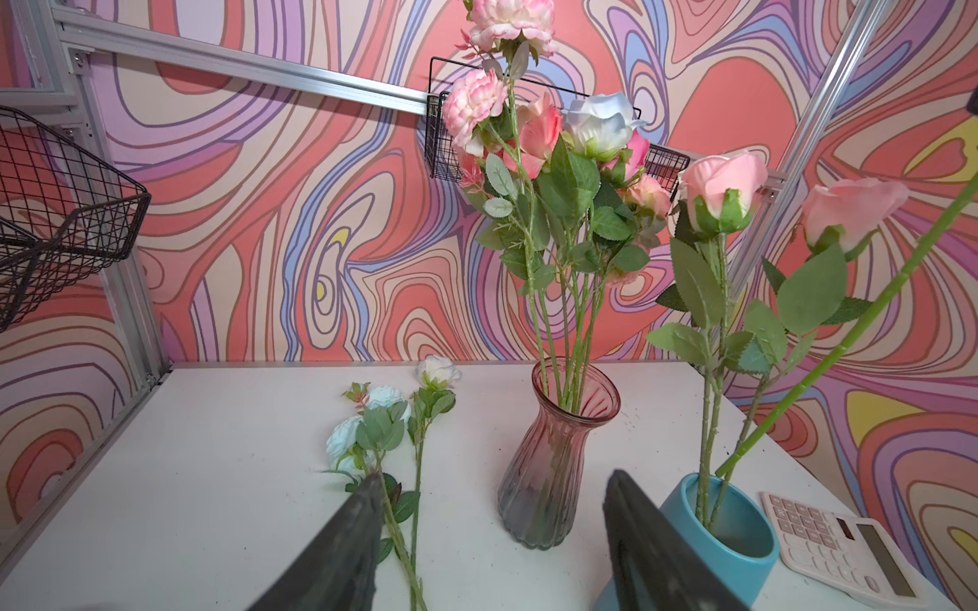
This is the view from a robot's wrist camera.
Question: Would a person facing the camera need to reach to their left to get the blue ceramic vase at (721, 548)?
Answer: yes

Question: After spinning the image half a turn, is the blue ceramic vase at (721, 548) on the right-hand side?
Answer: no

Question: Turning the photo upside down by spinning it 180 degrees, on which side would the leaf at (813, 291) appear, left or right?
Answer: left

